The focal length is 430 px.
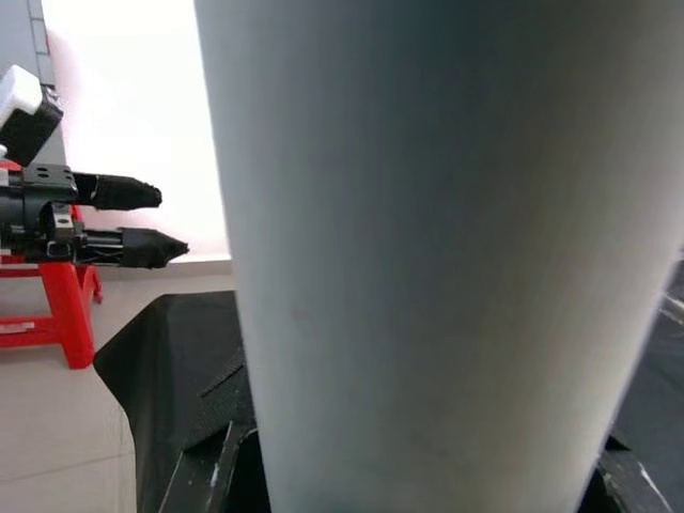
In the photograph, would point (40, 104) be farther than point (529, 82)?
Yes

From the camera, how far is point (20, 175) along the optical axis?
0.301 metres

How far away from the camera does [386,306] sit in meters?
0.049

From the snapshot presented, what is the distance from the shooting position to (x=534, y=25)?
3.8 centimetres

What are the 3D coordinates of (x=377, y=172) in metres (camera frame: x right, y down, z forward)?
(0.004, -0.008, 0.045)

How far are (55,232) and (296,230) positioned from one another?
1.066ft

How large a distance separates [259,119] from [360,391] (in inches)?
1.37

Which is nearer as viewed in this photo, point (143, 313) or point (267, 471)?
point (267, 471)

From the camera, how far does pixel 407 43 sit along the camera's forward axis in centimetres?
4.1

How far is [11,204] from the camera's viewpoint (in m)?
0.292

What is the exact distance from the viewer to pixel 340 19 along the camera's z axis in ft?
0.137

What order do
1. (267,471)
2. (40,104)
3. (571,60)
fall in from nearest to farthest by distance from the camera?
(571,60) → (267,471) → (40,104)

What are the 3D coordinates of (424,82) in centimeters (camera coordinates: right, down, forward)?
(0.8, -1.6, 4.1)

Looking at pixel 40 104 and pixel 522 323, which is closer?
pixel 522 323

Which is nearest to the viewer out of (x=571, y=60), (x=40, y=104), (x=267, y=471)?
(x=571, y=60)

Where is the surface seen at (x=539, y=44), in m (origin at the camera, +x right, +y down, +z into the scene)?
(0.018, -0.019, 0.039)

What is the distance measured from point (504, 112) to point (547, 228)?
13 millimetres

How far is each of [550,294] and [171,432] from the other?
31.6 cm

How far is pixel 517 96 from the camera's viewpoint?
0.041 metres

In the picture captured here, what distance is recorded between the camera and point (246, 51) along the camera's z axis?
0.153ft

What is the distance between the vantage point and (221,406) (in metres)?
0.069

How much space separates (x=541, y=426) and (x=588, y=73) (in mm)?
42
